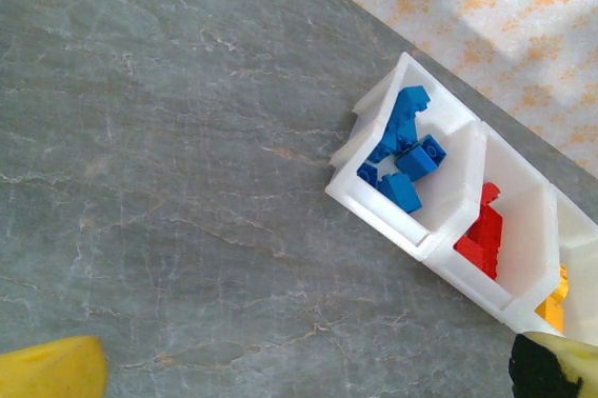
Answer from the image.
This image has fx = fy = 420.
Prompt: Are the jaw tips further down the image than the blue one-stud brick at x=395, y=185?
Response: Yes.

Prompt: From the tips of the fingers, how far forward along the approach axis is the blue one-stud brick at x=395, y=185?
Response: Around 31.0 centimetres to go.

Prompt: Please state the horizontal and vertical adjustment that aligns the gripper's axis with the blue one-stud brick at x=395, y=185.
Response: You'd move 8.9 centimetres to the right and 9.3 centimetres down.

